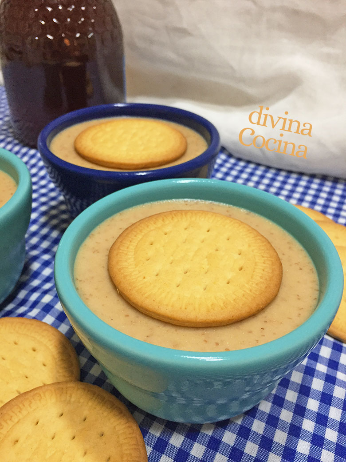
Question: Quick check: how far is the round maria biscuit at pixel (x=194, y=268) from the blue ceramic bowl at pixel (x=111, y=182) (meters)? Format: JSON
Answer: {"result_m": 0.07}

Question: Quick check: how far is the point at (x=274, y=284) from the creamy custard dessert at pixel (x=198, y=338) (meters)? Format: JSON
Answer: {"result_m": 0.04}

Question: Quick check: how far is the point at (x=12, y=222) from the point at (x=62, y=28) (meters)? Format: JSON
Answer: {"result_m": 0.14}

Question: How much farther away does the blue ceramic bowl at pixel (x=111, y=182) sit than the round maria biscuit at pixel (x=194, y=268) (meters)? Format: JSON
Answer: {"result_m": 0.05}

